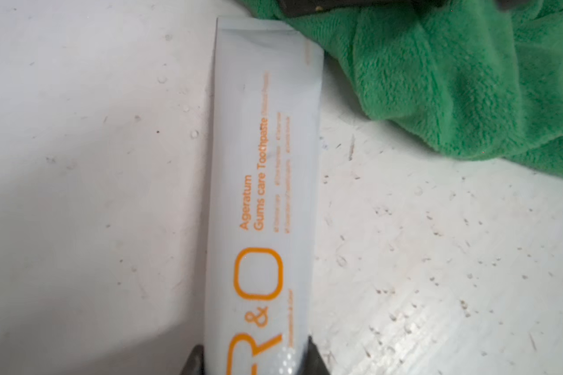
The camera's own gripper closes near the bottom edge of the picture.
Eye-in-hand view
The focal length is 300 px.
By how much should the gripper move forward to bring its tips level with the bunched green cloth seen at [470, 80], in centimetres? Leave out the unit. 5.2
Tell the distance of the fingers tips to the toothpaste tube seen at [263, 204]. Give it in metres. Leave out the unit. 0.047
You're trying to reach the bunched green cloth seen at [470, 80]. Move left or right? right
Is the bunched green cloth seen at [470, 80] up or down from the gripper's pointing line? up
